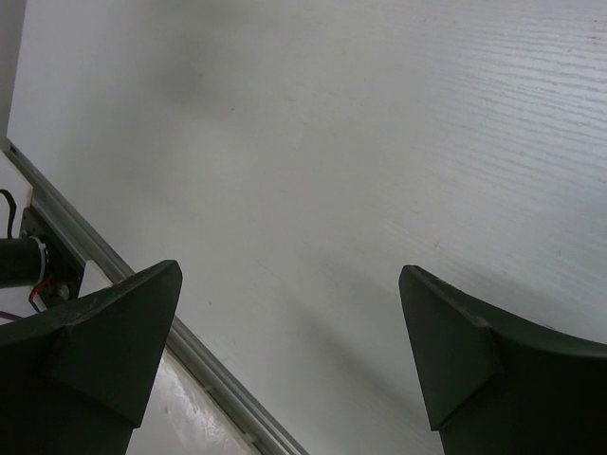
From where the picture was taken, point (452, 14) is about 192 millimeters away.
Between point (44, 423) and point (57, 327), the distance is 19 millimeters.
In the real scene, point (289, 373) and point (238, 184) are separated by 145 millimeters, point to point.
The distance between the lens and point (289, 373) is 260 millimeters.
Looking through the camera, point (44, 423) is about 74 millimeters away.
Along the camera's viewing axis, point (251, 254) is 281 millimeters out.
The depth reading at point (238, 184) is 289 millimeters.
